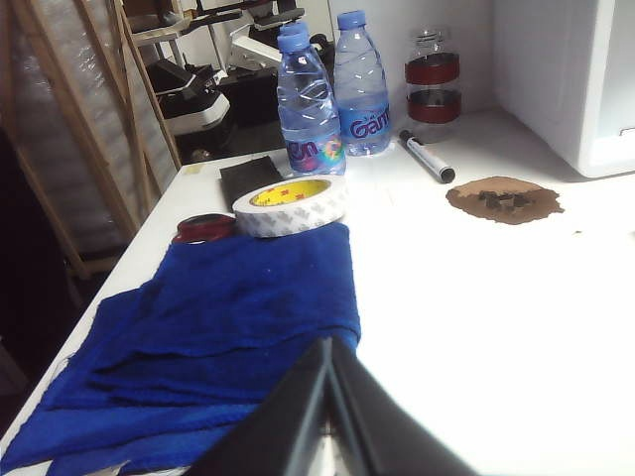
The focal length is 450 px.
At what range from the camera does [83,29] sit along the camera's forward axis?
51.61 inches

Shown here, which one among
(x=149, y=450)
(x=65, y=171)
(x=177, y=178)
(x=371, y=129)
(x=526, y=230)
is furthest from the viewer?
(x=65, y=171)

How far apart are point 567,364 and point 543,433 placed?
5.1 centimetres

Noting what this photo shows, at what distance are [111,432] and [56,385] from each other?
0.088m

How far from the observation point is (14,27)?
3.652 feet

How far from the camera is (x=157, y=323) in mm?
358

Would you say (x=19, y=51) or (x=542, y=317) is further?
(x=19, y=51)

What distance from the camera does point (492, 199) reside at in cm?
44.2

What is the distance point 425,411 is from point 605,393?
101mm

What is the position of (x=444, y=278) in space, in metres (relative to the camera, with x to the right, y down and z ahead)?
(0.095, 0.031, 0.359)

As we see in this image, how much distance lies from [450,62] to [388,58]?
0.085m

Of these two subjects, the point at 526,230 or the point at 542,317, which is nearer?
the point at 542,317

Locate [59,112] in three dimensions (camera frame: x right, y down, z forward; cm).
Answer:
(-72.8, -34.6, 123.3)

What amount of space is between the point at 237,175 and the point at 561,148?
0.376 m

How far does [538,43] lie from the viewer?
0.480 metres

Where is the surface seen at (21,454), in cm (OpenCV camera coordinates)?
(-21.1, 14.9, 31.0)

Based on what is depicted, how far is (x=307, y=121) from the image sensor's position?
19.66 inches

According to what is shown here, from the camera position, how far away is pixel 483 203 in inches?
17.24

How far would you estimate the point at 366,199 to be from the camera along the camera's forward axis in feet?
1.612

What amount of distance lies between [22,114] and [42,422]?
119.3cm

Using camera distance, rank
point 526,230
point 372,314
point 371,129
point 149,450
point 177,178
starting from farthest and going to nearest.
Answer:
point 177,178 → point 371,129 → point 526,230 → point 372,314 → point 149,450

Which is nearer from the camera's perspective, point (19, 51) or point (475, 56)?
point (475, 56)

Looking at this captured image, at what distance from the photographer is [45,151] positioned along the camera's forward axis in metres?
1.295
